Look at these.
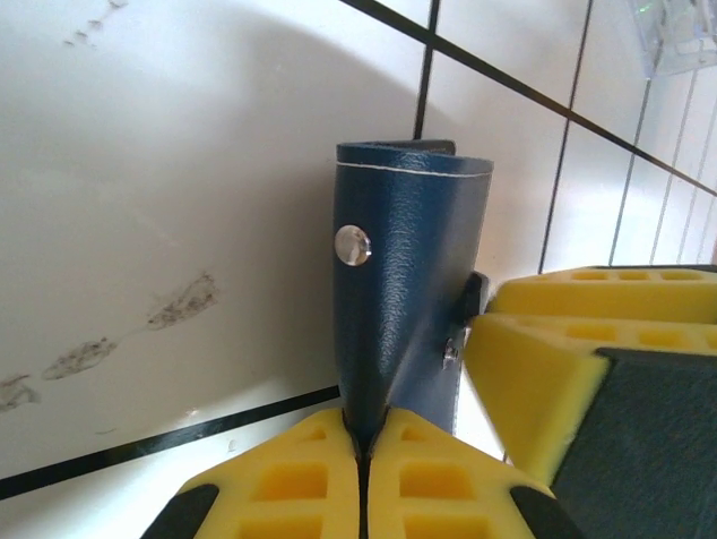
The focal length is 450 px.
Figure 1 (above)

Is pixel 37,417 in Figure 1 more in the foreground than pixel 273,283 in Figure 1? Yep.
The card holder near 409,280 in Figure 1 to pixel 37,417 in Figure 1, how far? 6.8 cm.
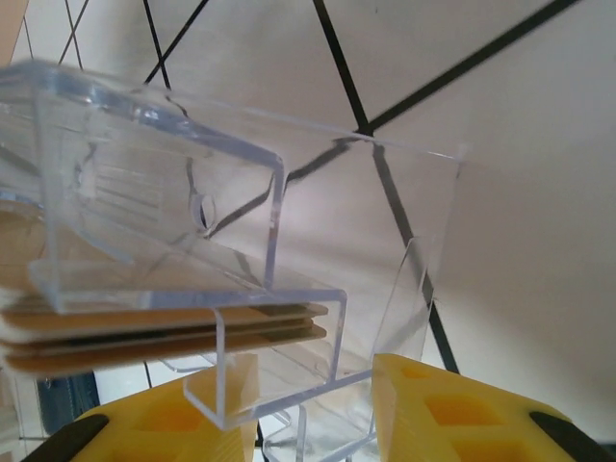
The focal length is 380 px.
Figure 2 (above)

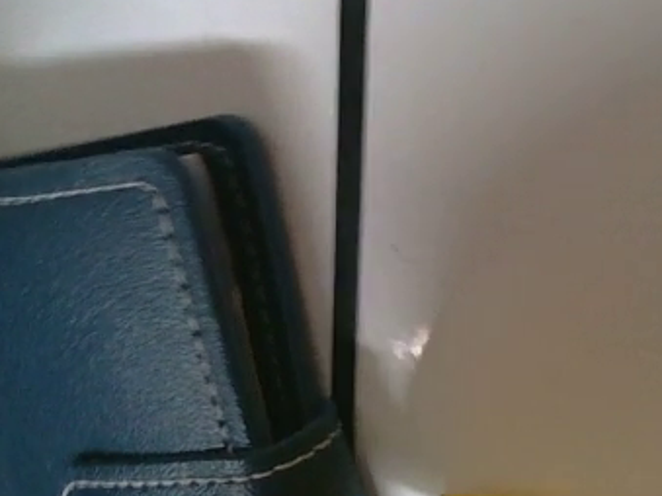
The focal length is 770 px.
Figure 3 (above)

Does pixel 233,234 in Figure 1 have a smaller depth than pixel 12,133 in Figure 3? Yep.
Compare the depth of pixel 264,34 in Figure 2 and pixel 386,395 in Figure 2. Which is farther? Pixel 264,34 in Figure 2.
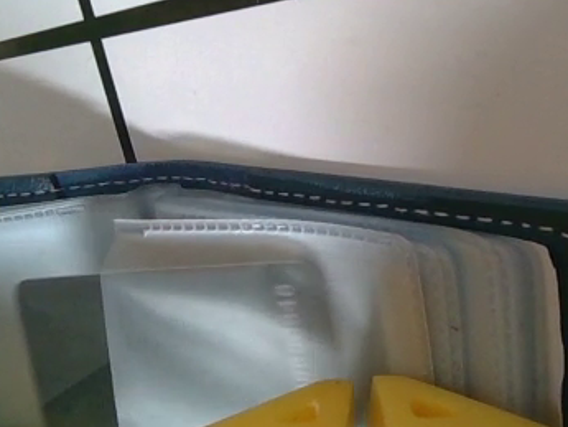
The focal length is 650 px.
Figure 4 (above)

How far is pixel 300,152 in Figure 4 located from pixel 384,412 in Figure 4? 3.9 cm.
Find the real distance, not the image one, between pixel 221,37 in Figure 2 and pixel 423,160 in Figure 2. 11.5 cm.
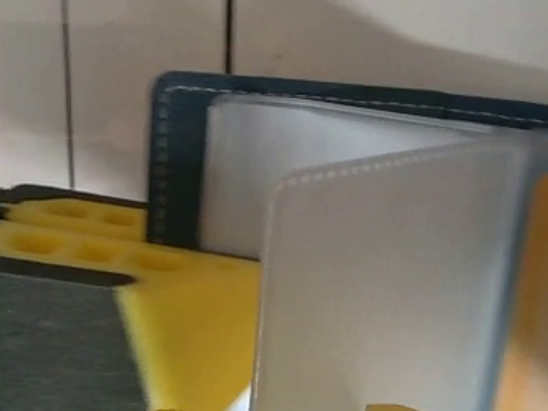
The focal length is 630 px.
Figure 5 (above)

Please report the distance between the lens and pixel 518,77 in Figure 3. 7.7 cm.
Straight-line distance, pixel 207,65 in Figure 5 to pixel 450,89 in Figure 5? 7.8 cm.
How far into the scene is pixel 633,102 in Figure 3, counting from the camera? 7.1 cm.
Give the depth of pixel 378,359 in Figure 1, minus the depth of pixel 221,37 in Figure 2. -9.5 cm.
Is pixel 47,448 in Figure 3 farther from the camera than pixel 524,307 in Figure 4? Yep.
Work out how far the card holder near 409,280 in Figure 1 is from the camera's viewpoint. 7.4 cm.
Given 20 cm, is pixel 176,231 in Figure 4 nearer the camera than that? Yep.
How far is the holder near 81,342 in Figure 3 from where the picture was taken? 10.1 cm.
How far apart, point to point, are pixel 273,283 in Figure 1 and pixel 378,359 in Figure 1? 3.9 cm.
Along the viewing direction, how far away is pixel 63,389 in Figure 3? 10.6 cm.
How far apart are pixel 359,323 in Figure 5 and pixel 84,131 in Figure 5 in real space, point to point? 17.0 cm.
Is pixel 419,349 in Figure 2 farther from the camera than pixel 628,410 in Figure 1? Yep.
